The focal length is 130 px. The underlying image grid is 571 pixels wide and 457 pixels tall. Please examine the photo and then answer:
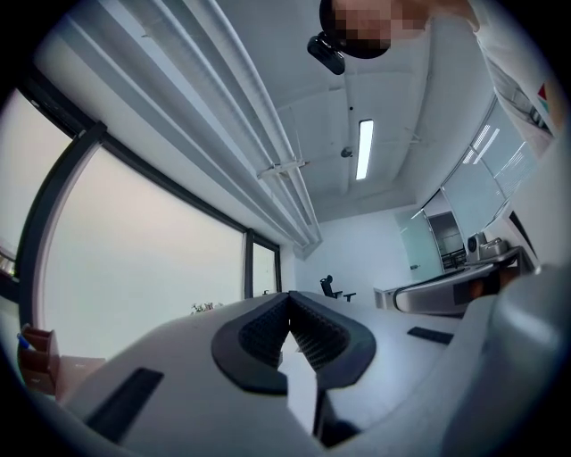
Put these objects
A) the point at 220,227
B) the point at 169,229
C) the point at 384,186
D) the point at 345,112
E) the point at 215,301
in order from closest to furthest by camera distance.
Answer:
1. the point at 169,229
2. the point at 215,301
3. the point at 220,227
4. the point at 345,112
5. the point at 384,186

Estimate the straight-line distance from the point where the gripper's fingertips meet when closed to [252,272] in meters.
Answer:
1.54

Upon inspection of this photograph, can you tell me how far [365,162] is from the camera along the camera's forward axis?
195.4 centimetres

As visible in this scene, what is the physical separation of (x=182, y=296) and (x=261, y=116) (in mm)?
1298

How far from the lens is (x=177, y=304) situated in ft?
2.30

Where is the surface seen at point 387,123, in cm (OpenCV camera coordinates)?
(186.7, -192.4, 175.7)

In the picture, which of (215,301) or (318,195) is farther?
(318,195)

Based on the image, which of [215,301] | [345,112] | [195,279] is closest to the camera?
[195,279]

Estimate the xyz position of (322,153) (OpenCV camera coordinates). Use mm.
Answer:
(703, -1452, 2372)

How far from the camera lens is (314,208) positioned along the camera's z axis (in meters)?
3.66

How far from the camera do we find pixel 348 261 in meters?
2.84

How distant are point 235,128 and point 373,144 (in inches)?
109.59

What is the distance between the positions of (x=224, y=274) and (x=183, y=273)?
441mm

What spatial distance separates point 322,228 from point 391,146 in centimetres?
249.7

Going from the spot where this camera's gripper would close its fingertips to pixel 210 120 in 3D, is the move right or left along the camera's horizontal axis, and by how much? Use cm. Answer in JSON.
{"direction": "left", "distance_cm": 49.5}

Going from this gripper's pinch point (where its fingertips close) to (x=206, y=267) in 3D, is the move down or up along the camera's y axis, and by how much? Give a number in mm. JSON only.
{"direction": "down", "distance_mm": 286}

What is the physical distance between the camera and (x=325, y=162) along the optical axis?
2.60 meters

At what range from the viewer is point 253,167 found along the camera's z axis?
1038 mm

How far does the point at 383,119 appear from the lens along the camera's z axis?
1698mm

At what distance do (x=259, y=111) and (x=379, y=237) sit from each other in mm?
3270

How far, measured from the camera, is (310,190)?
3374mm

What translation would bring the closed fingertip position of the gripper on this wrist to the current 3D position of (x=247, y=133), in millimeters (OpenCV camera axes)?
(-262, -676, 654)

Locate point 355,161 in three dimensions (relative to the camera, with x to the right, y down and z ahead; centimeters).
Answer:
(152.3, -147.1, 260.0)

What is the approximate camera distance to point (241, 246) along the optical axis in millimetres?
1571

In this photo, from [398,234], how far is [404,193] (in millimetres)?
1235

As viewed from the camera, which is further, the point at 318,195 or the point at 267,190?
the point at 318,195

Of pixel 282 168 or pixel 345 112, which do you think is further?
pixel 345 112
